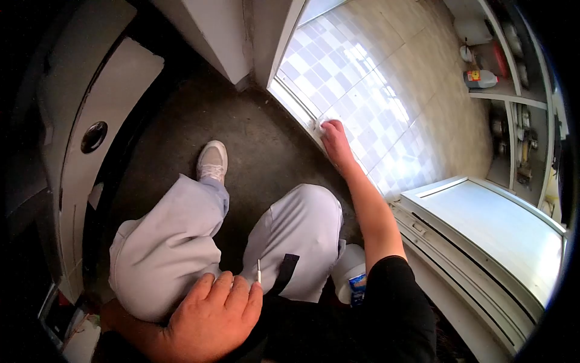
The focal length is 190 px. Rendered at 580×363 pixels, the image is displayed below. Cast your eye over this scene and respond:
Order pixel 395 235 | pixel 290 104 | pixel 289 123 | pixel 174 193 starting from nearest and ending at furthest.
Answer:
1. pixel 174 193
2. pixel 395 235
3. pixel 290 104
4. pixel 289 123

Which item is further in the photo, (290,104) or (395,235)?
(290,104)

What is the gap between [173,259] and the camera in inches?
7.10

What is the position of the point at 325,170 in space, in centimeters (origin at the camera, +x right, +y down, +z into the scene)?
(13.0, -4.2, 67.0)

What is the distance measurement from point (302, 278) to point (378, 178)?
0.548 metres

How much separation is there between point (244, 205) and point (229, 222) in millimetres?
99

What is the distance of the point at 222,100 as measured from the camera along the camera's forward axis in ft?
1.756

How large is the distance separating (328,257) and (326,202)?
0.380 ft

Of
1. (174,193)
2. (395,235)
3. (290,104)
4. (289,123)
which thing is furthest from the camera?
(289,123)

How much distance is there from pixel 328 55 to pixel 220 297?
2.385 feet

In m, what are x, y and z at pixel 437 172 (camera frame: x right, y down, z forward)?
(0.828, -0.051, 0.802)

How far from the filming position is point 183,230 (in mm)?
214

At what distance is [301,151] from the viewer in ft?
2.074

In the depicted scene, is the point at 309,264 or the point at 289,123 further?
the point at 289,123

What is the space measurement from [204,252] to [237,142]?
0.416 m

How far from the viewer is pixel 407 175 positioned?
754 mm

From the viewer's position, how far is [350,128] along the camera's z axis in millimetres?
637

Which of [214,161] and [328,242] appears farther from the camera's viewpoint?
[214,161]

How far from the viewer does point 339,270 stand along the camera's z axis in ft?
2.174

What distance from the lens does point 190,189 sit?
0.310 meters

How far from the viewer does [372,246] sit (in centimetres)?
35.9

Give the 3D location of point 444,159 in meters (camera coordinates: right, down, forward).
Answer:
(0.885, -0.130, 0.788)

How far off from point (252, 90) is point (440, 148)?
3.200 ft
